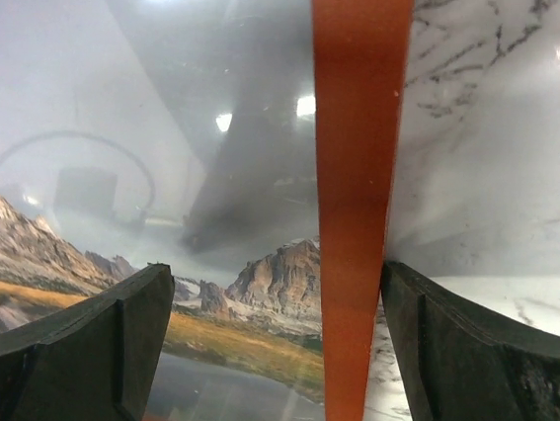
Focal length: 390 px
Next: pixel x=19, y=84 or pixel x=32, y=236, which is closer to the camera?
Pixel x=19, y=84
distance camera pixel x=176, y=296
A rough figure will do.
Around 20 centimetres
Measure pixel x=32, y=236 to pixel x=540, y=350, straight line. A rough figure will do.
Around 22 centimetres
Could you estimate how far pixel x=382, y=354 is from the camera? A rough figure will do.
Around 19 centimetres
Is pixel x=540, y=350 nearer the camera than pixel x=247, y=361, or is it the reverse?
Pixel x=540, y=350
What depth does the camera see pixel x=90, y=252 at? A rough figure will do.
Around 20 centimetres
dist pixel x=19, y=84 to pixel x=247, y=361? A rough figure will do.
Around 18 centimetres
What is the true 3D distance from pixel x=90, y=252 to pixel x=176, y=296? A rough figure will do.
Around 5 centimetres
